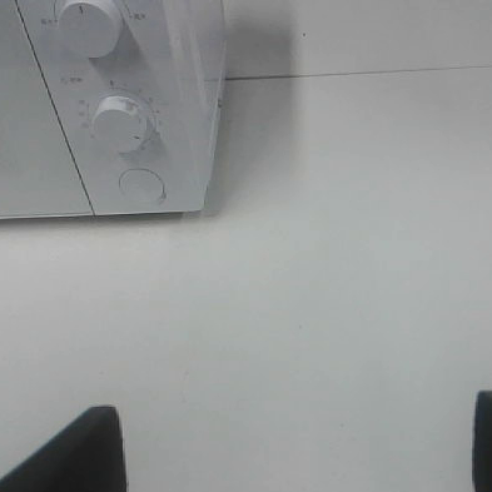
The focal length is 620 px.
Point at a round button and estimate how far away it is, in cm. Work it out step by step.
Position in the image: (90, 24)
Opposite edges: (59, 28), (122, 28)
Size in pixels = 122 - 59 = 63 px
Actual size ≈ 3.9 cm
Depth = focal length · actual size / size in pixels = 620 · 3.9 / 63 = 38.4 cm
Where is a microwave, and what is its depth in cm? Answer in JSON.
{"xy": [34, 107], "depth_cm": 45.0}
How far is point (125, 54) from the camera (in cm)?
42.0
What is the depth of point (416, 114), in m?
0.641
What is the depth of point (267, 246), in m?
0.515
